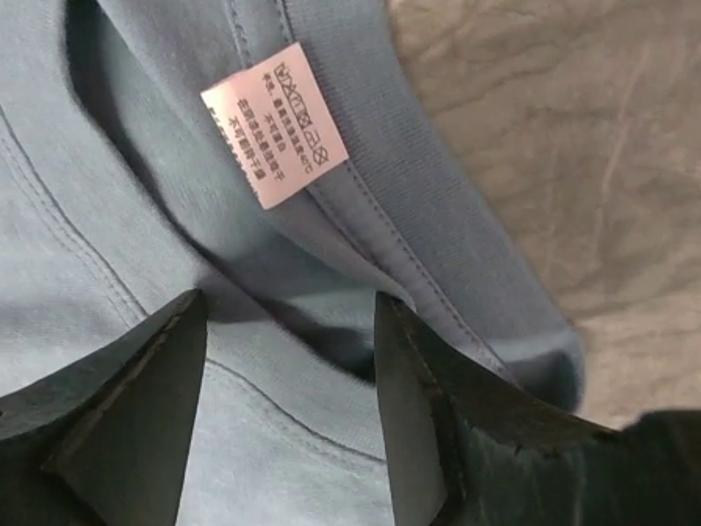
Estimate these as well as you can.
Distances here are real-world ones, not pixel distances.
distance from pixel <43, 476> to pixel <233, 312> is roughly 3.5 inches
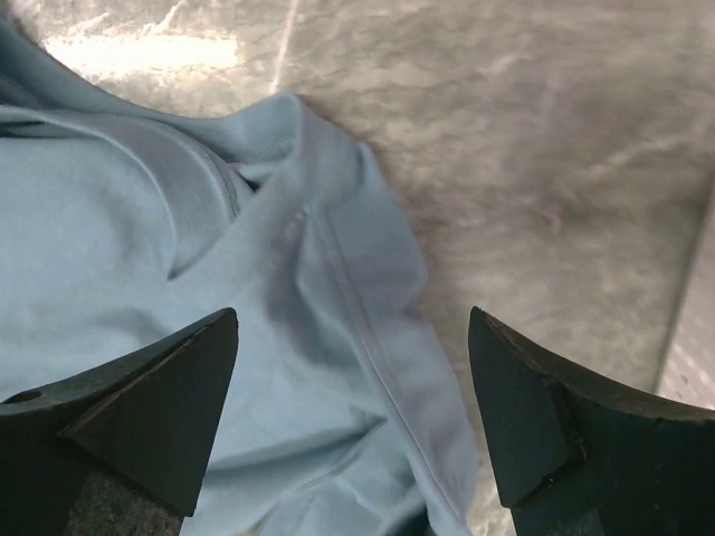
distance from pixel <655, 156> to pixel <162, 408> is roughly 9.5 inches
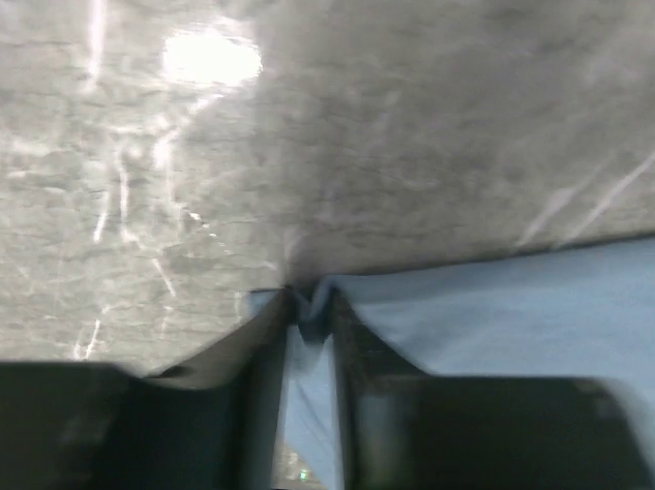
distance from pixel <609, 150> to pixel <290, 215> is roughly 3.5 inches
